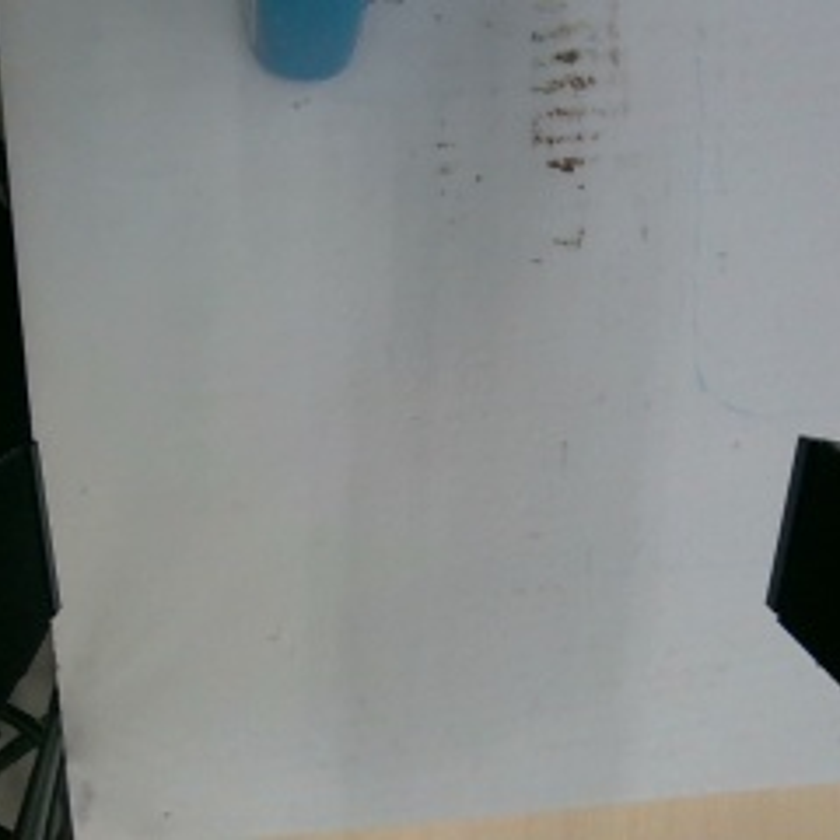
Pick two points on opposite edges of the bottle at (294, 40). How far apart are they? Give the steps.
Actual span ≈ 3.9 cm
Edge pixels: (253, 40), (355, 40)
Span in pixels = 355 - 253 = 102 px
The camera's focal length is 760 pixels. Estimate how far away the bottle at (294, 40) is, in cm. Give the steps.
Distance = focal length × actual span / span in pixels = 760 × 3.9 / 102 = 29.1 cm
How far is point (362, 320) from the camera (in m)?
0.334
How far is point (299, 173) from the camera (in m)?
0.323
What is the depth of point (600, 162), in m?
0.334
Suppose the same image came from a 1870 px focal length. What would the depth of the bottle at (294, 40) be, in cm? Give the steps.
Distance = focal length × actual span / span in pixels = 1870 × 3.9 / 102 = 71.5 cm
